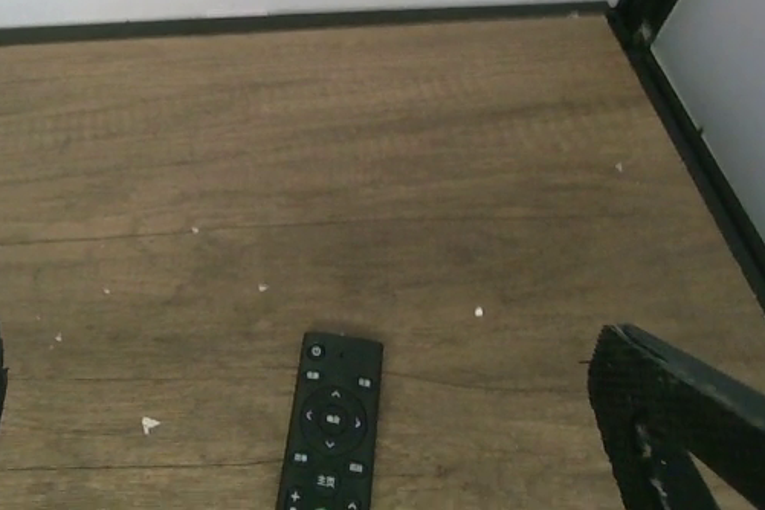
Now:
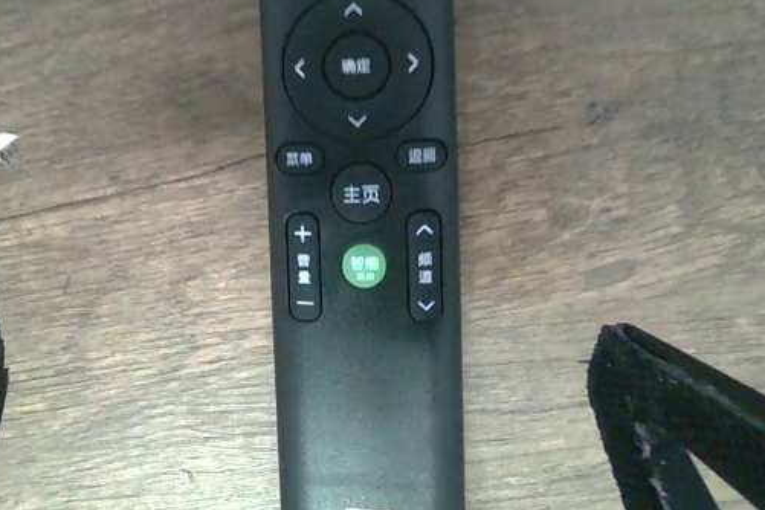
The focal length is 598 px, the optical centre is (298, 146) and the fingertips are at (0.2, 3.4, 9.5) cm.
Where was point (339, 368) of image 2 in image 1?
out of view
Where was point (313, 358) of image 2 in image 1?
out of view
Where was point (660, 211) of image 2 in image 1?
out of view
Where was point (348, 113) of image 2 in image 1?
[326, 440]
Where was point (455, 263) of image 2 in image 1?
out of view
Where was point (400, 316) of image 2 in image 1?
out of view
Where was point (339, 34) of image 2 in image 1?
[328, 404]
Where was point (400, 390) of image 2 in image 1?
out of view
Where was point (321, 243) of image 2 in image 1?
[303, 503]
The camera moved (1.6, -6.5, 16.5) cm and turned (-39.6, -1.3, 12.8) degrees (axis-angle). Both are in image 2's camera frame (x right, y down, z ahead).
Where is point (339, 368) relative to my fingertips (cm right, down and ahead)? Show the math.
Same point in image 1: out of view, so can't triangulate
Estimated depth ≈ 12.1 cm
Right of the camera = (x - centre x) * depth / focal length = (339 - 298) * 12.1 / 598 = 0.8 cm
Down from the camera = (y - centre y) * depth / focal length = (368 - 146) * 12.1 / 598 = 4.5 cm
From the fingertips = (right, down, depth) - fingertips = (0.8, 4.5, 12.1) - (0.2, 3.4, 9.5) = (0.6, 1.1, 2.6) cm
If I closed now, would that point be between the fingertips? no
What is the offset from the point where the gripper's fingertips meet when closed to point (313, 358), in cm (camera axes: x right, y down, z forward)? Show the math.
Same point in image 1: out of view, so can't triangulate
Estimated depth ≈ 12.1 cm
Right of the camera = (x - centre x) * depth / focal length = (313 - 298) * 12.1 / 598 = 0.3 cm
Down from the camera = (y - centre y) * depth / focal length = (358 - 146) * 12.1 / 598 = 4.3 cm
From the fingertips = (right, down, depth) - fingertips = (0.3, 4.3, 12.1) - (0.2, 3.4, 9.5) = (0.1, 0.9, 2.6) cm
If I closed now, would that point be between the fingertips? no
